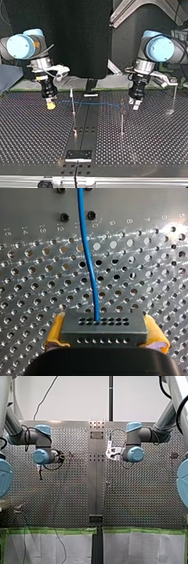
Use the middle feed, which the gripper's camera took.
Estimate the distance from the camera to the spot at pixel (186,305). Report lengths in inches. -> about 11.7 inches
Looking at this photo, what's the depth of the spot at pixel (7,204) in inches? -> about 10.5 inches
I'd like the distance from the camera to the spot at pixel (179,305). Report lengths in inches. -> about 11.7 inches
Judging from the image, how far is the spot at pixel (7,204) from the spot at pixel (186,305) in inches? -> about 9.6 inches
Distance of the spot at pixel (53,202) relative to the spot at pixel (111,272) in inches? -> about 4.1 inches
camera to the spot at pixel (16,295) distance pls
Report lengths in inches. -> about 11.4 inches
